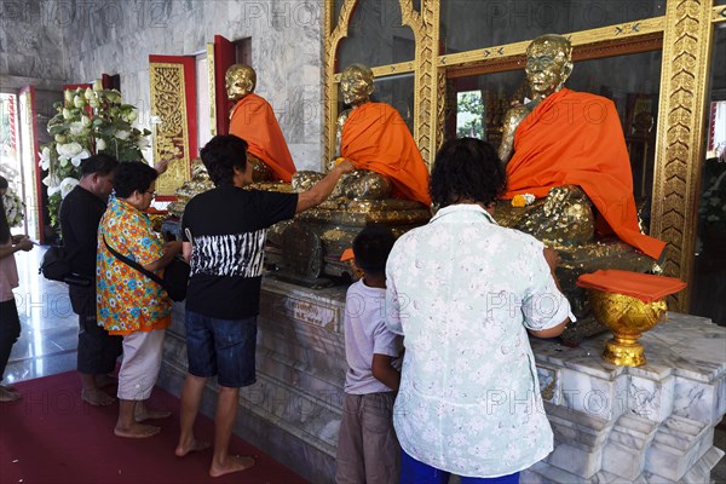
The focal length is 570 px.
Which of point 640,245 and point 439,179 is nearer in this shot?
point 439,179

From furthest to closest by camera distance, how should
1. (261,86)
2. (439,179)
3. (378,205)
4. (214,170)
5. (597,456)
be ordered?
(261,86) → (378,205) → (214,170) → (597,456) → (439,179)

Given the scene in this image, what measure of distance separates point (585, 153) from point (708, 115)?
1893 millimetres

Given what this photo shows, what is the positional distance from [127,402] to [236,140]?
58.8 inches

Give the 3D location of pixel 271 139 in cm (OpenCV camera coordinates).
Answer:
(-64, -72, 397)

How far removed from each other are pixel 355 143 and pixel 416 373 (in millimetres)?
1820

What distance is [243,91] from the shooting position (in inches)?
157

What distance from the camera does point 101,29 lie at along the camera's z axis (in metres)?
10.2

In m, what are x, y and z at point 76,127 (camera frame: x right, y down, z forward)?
(-1.89, -0.76, 3.74)

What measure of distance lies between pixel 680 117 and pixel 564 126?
5.64 feet

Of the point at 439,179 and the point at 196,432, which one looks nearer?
the point at 439,179

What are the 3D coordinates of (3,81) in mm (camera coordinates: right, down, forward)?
(-6297, -2805, 9898)

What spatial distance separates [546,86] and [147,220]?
197 centimetres

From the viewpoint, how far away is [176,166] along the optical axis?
26.6ft

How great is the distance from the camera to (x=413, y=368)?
150 centimetres

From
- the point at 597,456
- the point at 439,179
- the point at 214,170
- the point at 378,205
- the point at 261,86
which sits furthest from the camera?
the point at 261,86

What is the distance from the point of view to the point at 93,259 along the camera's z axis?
3.17 meters

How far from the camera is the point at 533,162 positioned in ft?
8.41

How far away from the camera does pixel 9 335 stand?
3.19 m

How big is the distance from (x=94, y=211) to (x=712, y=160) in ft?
12.8

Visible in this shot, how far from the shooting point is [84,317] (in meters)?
3.27

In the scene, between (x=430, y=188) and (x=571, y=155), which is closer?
(x=430, y=188)

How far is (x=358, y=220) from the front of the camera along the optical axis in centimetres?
269
